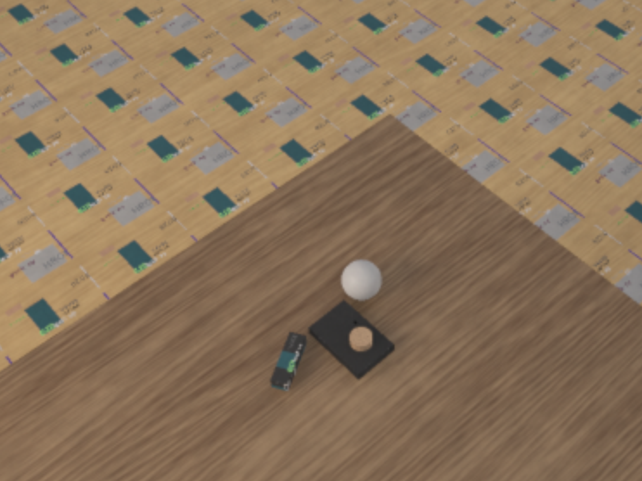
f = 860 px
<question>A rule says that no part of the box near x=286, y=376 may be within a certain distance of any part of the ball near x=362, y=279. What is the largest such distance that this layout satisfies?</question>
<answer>Roughly 0.086 m.</answer>
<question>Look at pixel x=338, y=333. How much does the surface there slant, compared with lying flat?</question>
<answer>Roughly 0°.</answer>
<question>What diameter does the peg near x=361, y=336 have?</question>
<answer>Roughly 0.031 m.</answer>
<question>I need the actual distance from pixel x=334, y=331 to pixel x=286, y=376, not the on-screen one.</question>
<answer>Roughly 0.095 m.</answer>
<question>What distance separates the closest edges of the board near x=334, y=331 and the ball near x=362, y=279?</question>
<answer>Roughly 0.009 m.</answer>
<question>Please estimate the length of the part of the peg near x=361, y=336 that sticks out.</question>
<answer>Roughly 0.013 m.</answer>
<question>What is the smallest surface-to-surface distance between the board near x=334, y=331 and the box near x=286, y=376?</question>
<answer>Roughly 0.012 m.</answer>
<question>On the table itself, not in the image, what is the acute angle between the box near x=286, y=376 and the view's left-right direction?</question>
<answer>Roughly 72°.</answer>
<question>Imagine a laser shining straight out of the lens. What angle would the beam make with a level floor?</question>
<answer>Roughly 53°.</answer>
